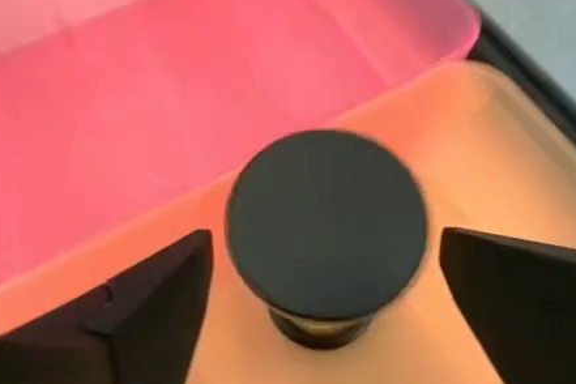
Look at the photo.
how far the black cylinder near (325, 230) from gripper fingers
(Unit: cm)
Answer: 1.6 cm
